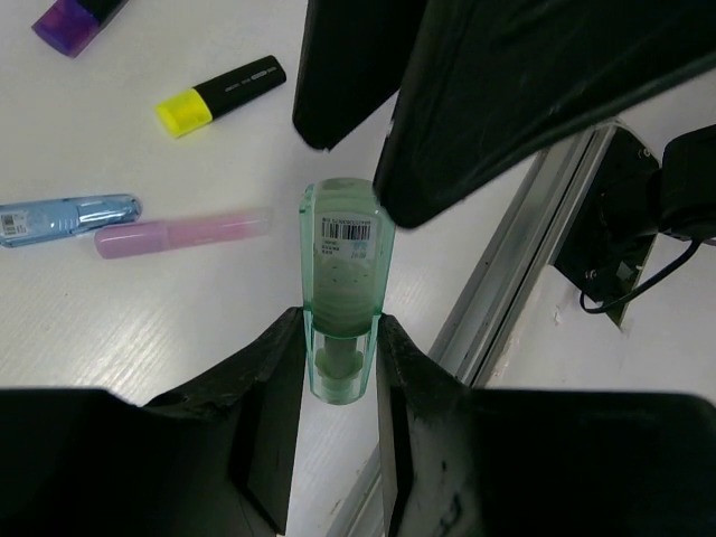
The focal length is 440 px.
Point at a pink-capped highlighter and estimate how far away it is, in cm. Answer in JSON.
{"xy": [132, 239], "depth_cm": 29.7}
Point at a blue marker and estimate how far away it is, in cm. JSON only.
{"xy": [34, 223], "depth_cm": 28.0}
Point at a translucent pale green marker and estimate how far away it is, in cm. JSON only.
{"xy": [347, 232], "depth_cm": 12.1}
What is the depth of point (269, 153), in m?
0.35
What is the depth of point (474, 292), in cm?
41.7
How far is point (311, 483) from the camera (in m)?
0.34
